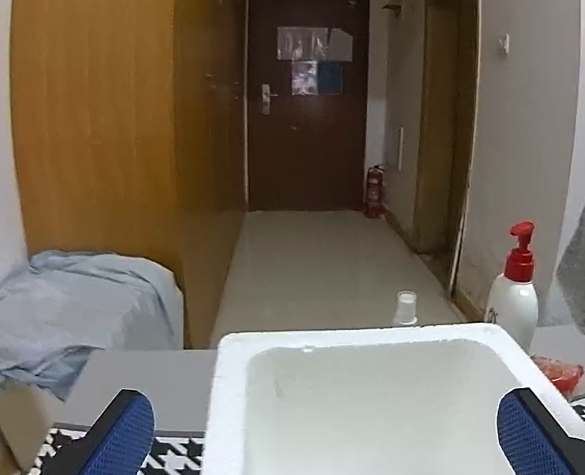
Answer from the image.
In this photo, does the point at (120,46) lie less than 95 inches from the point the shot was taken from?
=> yep
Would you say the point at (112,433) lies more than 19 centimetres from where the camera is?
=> nope
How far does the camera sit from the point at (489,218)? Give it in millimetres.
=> ~1871 millimetres
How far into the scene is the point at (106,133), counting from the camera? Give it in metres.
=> ~1.281 metres
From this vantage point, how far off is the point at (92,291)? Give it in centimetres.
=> ~119.5 centimetres
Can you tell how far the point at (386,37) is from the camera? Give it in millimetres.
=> ~3540 millimetres
